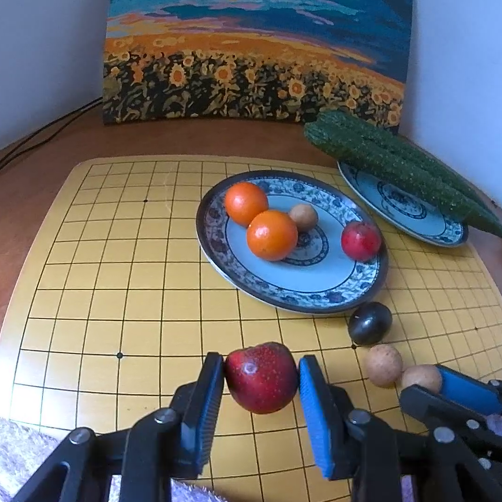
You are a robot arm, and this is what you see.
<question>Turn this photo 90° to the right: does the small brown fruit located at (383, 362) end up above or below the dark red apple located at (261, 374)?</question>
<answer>below</answer>
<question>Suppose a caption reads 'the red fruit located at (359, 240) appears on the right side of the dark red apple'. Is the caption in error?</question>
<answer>no</answer>
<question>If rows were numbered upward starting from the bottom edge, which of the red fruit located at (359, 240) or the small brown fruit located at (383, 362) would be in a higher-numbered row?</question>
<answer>the red fruit</answer>
